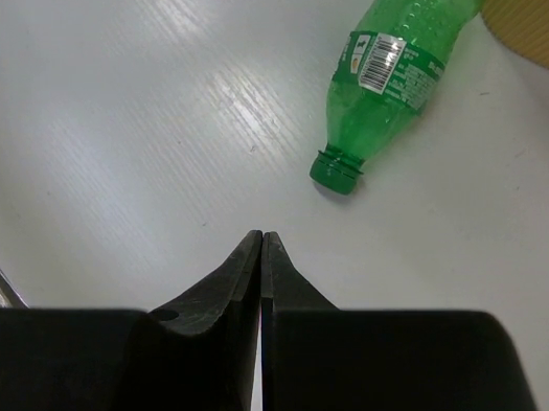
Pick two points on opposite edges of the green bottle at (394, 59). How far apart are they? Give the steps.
True span ≈ 5.6 cm
Edge pixels: (350, 37), (437, 81)
Span in pixels = √((437 − 350)² + (81 − 37)²) = 97 px
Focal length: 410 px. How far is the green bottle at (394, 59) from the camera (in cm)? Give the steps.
Depth = focal length × true span ÷ span in pixels = 410 × 5.6 ÷ 97 = 23.7 cm
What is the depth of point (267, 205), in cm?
27.9
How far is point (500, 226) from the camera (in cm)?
26.9
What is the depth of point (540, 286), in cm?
26.5
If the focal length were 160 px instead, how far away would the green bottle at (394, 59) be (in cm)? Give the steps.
Depth = focal length × true span ÷ span in pixels = 160 × 5.6 ÷ 97 = 9.2 cm
